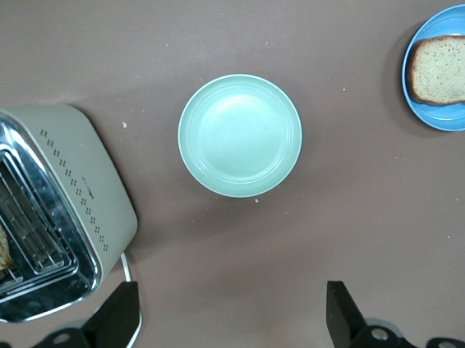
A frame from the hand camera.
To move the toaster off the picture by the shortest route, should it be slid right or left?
left
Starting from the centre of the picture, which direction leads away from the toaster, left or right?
right
